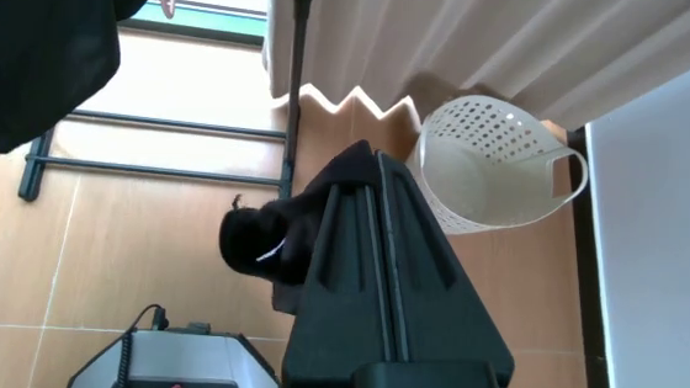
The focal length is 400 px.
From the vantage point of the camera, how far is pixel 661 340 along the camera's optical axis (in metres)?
1.130

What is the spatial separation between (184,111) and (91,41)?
0.736 meters

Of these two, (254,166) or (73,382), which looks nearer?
(73,382)

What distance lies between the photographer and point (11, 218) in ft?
3.772

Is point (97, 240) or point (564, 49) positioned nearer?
point (564, 49)

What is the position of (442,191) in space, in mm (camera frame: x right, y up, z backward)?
(342, 9, -1390)

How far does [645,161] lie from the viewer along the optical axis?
1.212 metres

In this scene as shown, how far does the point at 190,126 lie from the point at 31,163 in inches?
18.44

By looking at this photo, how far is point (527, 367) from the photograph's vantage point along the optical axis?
132.7 cm

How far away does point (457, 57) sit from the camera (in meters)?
1.103

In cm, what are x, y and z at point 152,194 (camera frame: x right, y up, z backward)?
(-60.0, 0.0, -123.4)

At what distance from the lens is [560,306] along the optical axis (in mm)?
1398

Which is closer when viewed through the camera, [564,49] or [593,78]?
[564,49]

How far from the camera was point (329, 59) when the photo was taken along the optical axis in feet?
3.748

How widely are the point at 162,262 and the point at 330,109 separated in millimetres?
743

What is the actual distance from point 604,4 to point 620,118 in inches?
24.46

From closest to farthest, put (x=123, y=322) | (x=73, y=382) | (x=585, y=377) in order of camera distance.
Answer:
(x=73, y=382) < (x=123, y=322) < (x=585, y=377)

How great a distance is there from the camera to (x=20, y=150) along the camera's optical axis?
1.192m

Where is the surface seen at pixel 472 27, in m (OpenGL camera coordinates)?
(0.326, 0.424, -1.004)

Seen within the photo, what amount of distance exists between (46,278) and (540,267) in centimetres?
157.8

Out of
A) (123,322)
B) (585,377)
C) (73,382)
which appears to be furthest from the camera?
(585,377)

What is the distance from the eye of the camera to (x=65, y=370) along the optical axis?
3.563 feet

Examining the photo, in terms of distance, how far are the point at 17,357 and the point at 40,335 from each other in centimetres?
7.1
